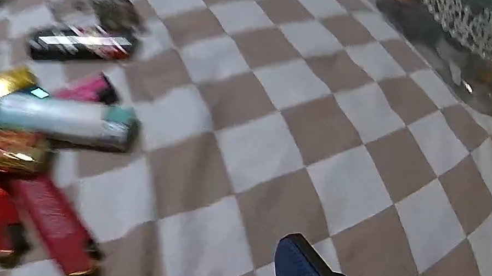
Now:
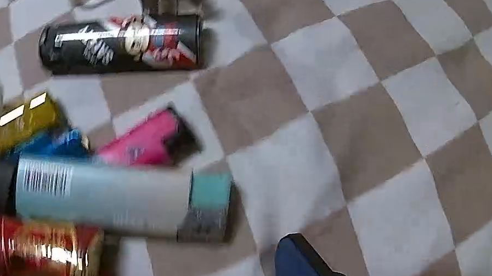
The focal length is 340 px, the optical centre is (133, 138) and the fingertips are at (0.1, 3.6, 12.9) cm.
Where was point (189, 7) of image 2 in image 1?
[128, 25]
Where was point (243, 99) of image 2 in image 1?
[152, 76]
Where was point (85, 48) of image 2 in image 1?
[59, 44]
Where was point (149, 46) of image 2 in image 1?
[100, 45]
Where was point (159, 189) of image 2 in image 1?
[86, 112]
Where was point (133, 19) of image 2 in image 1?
[92, 30]
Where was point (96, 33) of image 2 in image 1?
[67, 36]
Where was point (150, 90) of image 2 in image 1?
[94, 71]
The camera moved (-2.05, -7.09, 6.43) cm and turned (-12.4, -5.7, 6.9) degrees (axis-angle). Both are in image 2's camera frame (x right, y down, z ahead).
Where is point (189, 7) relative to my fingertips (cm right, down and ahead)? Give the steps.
Same point in image 1: (128, 25)
Lens distortion: small
With the camera's turn undone = (128, 25) rotated by (12.4, 5.7, -6.9) degrees = (143, -65)
Parallax in y = -65 − 7 = -72 px
Pixels from centre = -65 − 138 = -203 px
Depth = (focal length × move down − pixels from centre × move ahead) ÷ parallax = (340 × (-7.09) − (-203) × 6.43) ÷ (-72) = (-2410.6 − (-1305.29)) ÷ (-72) = -1105.31 ÷ (-72) = 15.4 cm
Right of the camera ≈ 2.7 cm
Down from the camera ≈ -6.3 cm
From the fingertips = (right, down, depth) − fingertips = (2.7, -6.3, 15.4) − (0.1, 3.6, 12.9) = (2.6, -9.9, 2.5) cm
Between the fingers? no
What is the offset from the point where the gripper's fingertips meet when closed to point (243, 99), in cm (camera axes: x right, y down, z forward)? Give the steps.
Same point in image 1: (152, 76)
Lens distortion: small
With the camera's turn undone = (152, 76) rotated by (12.4, 5.7, -6.9) degrees = (176, -10)
Parallax in y = -10 − 99 = -109 px
Pixels from centre = -10 − 138 = -148 px
Depth = (focal length × move down − pixels from centre × move ahead) ÷ parallax = (340 × (-7.09) − (-148) × 6.43) ÷ (-109) = (-2410.6 − (-951.64)) ÷ (-109) = -1458.96 ÷ (-109) = 13.4 cm
Right of the camera ≈ 4.5 cm
Down from the camera ≈ -1.6 cm
From the fingertips = (right, down, depth) − fingertips = (4.5, -1.6, 13.4) − (0.1, 3.6, 12.9) = (4.4, -5.2, 0.5) cm
Between the fingers? no
